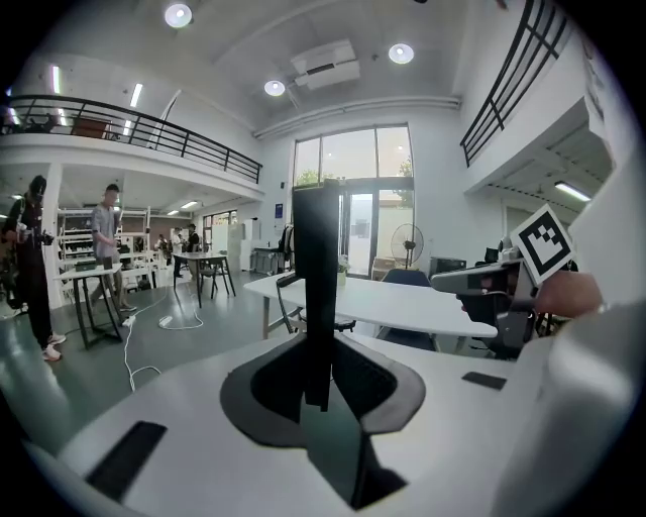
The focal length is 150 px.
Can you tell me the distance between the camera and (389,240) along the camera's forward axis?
11.815 ft

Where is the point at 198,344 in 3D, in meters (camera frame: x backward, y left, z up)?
(-1.120, 1.157, -0.819)

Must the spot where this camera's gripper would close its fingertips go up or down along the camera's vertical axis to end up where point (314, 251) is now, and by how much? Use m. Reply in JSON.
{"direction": "up", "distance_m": 0.058}

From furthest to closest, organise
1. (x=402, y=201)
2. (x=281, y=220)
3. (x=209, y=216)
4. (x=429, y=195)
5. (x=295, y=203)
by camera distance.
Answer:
(x=209, y=216)
(x=281, y=220)
(x=402, y=201)
(x=429, y=195)
(x=295, y=203)

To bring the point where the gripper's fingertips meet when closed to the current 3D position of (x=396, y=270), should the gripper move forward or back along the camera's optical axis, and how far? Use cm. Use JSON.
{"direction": "forward", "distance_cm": 103.4}

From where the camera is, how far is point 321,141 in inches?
160.87

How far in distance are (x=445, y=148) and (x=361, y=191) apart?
2435mm

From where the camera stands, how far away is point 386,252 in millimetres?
3645

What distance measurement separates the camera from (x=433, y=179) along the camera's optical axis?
9.316 ft

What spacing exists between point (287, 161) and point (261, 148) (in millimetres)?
1419

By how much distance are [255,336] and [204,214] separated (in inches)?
236.73

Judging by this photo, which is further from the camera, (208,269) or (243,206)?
(243,206)

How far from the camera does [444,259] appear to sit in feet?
7.720

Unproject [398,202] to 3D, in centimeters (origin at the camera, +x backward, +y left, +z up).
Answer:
(-345.4, -197.0, 142.7)

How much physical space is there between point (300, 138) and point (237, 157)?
6.942ft

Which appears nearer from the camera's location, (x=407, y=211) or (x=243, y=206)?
(x=407, y=211)

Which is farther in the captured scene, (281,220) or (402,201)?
(281,220)

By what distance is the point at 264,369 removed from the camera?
0.199 ft

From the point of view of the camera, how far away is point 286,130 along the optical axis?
4006 mm

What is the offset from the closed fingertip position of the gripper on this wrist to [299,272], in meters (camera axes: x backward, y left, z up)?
(0.018, 0.020, 0.046)

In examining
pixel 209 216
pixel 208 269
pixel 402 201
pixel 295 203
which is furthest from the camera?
pixel 209 216

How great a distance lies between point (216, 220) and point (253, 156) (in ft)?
9.093

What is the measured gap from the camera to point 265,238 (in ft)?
15.267

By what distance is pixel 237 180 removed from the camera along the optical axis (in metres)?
3.710

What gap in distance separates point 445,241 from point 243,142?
20.675ft

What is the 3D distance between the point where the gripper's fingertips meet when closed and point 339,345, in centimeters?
2.1

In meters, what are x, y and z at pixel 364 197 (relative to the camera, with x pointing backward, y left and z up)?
(-3.774, -1.194, 1.633)
